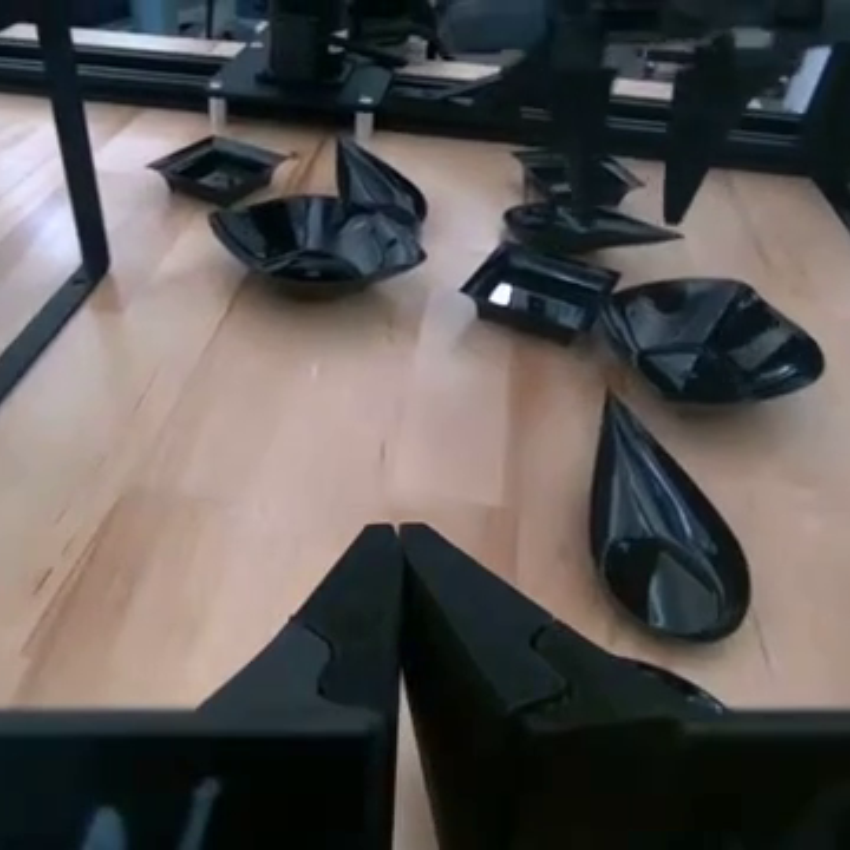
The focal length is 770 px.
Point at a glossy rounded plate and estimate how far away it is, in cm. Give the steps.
Position in the image: (716, 350)
Endpoints: (612, 341), (813, 341)
Span in pixels = 813 - 612 = 201 px
Physical span ~ 8.1 cm
Depth = focal length * physical span / span in pixels = 770 * 8.1 / 201 = 31.0 cm
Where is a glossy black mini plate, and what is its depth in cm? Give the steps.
Position in the image: (218, 168)
Endpoints: (170, 154), (267, 186)
Span in pixels = sqrt((267 - 170)**2 + (186 - 154)**2) = 102 px
Physical span ~ 6.6 cm
Depth = focal length * physical span / span in pixels = 770 * 6.6 / 102 = 49.8 cm
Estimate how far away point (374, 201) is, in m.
0.427
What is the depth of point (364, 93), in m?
0.541
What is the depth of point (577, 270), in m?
0.379
